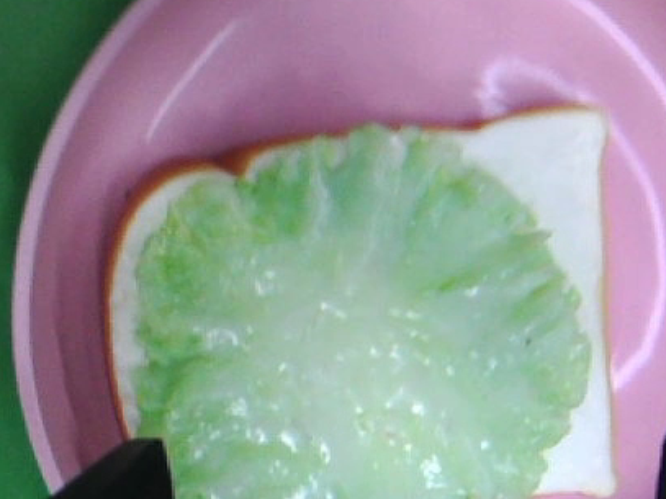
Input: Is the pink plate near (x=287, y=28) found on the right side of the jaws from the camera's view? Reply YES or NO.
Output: NO
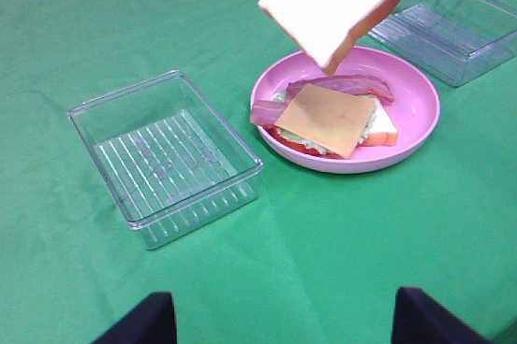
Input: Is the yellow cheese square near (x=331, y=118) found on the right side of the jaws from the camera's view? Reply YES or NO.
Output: YES
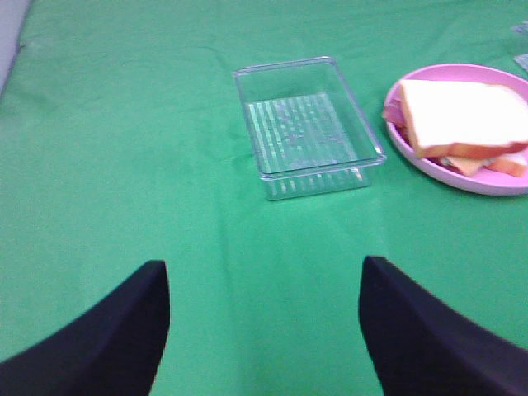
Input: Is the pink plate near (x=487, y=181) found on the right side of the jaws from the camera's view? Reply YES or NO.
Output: YES
